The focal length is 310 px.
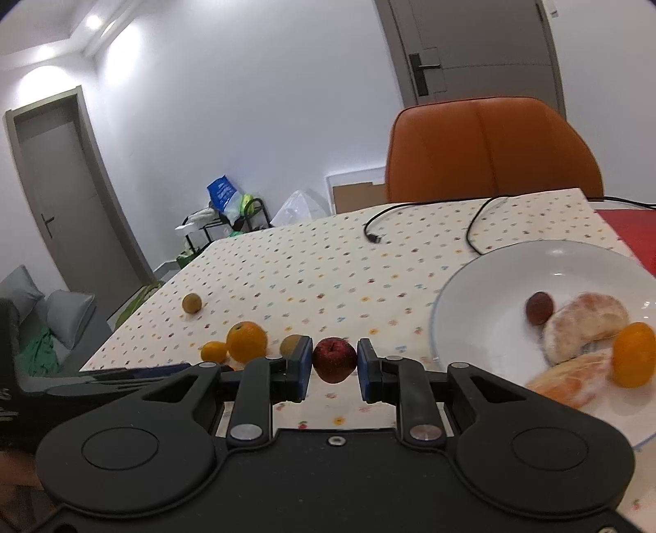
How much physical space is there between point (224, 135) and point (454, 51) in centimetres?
147.1

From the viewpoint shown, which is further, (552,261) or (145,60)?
(145,60)

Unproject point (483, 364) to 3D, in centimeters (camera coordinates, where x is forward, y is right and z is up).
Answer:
(18.8, 10.1, -6.4)

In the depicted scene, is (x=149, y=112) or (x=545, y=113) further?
(x=149, y=112)

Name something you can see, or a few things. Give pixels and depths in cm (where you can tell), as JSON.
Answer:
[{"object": "small orange fruit", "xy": [633, 360]}, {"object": "apple", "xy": [334, 360], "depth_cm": 12.2}, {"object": "bowl", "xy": [484, 295], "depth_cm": 22.8}, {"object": "dark reddish-brown fruit", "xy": [540, 308], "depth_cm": 19.2}]

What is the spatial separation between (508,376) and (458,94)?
1.544 meters

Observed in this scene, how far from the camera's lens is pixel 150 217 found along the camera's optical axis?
235.9cm

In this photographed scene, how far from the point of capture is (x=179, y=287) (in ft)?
1.508

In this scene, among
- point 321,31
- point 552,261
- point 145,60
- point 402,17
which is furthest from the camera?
point 145,60

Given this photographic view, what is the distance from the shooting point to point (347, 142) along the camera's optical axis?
1.604 m

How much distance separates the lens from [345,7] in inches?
45.72

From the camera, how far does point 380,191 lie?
1620 millimetres

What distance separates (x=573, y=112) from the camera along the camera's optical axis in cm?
101.4

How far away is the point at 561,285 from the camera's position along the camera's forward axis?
21.6 cm

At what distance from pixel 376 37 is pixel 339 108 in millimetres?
459

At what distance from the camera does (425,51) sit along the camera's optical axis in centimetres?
119.5

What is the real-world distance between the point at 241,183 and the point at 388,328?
1914mm

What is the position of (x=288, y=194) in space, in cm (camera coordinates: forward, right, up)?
(188.1, -30.8, 48.7)
